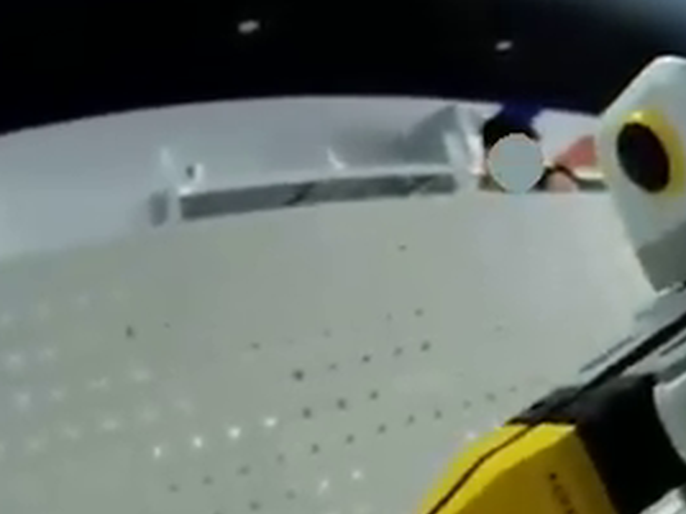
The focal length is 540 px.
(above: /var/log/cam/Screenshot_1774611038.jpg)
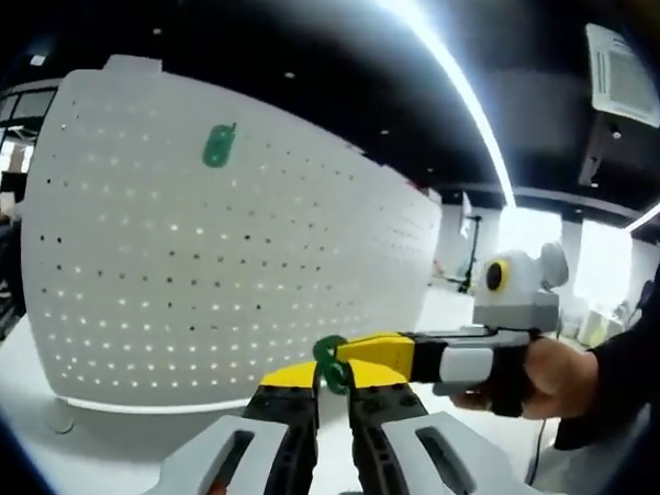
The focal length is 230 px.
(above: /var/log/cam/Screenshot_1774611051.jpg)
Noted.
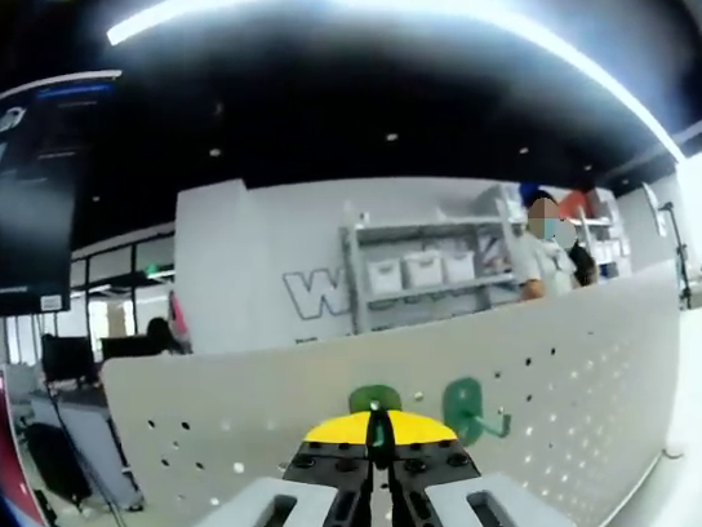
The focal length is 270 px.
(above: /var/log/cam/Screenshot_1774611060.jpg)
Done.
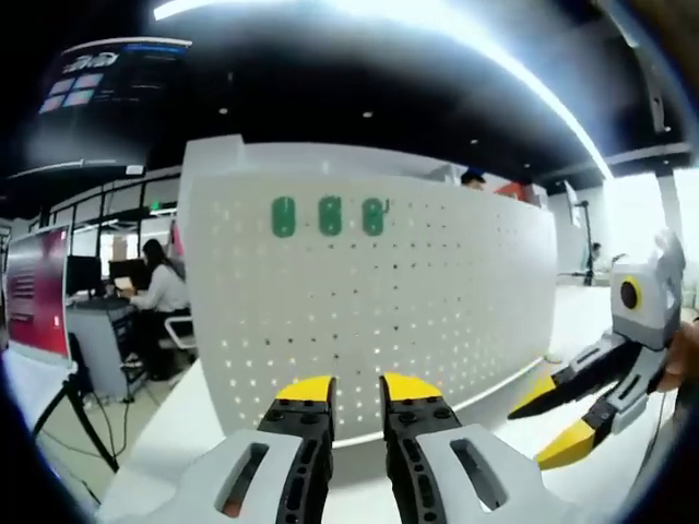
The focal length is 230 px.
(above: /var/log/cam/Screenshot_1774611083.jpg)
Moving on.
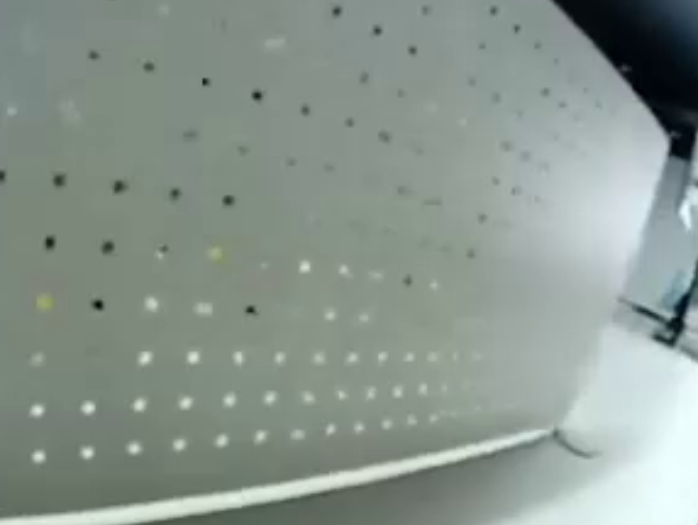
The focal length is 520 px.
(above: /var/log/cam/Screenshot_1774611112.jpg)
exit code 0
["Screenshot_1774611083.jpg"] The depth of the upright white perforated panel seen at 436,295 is 0.30 m.
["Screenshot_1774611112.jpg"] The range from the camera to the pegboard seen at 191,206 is 0.22 m.
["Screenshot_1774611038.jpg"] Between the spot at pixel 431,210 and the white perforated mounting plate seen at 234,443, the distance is 0.23 m.
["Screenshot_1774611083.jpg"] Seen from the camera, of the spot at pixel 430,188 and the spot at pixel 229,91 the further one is the spot at pixel 229,91.
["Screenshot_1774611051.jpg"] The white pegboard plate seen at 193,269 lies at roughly 0.20 m from the camera.
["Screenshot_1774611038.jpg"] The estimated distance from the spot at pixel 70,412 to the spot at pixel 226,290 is 0.13 m.
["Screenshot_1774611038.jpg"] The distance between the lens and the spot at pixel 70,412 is 0.30 m.
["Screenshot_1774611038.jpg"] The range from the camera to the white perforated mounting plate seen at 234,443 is 0.33 m.
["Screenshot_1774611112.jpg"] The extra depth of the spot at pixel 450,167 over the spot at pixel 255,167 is 0.07 m.
